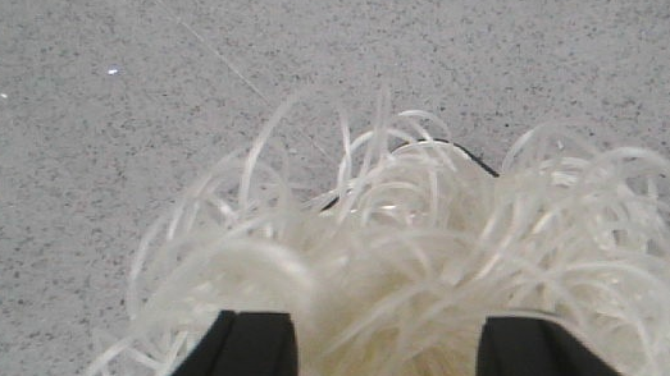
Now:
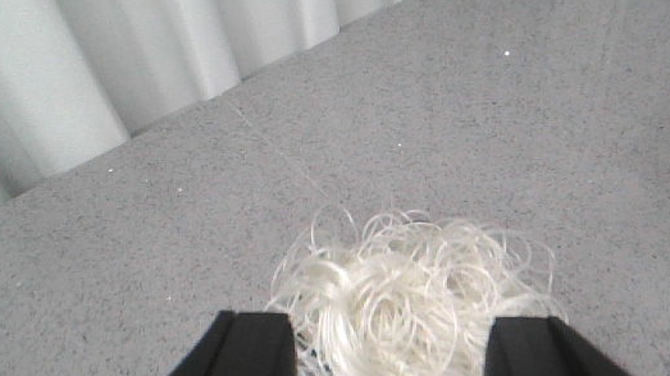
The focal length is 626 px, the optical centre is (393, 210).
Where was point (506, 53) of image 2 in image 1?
out of view
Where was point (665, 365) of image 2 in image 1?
out of view
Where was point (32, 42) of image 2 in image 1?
out of view
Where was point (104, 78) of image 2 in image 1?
out of view
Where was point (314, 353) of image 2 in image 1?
out of view
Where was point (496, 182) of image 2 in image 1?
[563, 48]
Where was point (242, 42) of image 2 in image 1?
out of view
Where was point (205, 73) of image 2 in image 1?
out of view
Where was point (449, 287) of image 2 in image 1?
hidden
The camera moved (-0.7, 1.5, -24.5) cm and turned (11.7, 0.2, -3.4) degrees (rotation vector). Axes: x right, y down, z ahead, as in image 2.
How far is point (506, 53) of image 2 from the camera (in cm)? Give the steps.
In image 1: out of view, so can't triangulate
Depth by eye ≈ 70.1 cm
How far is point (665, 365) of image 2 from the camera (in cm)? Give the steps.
In image 1: out of view, so can't triangulate
Depth by eye ≈ 44.3 cm
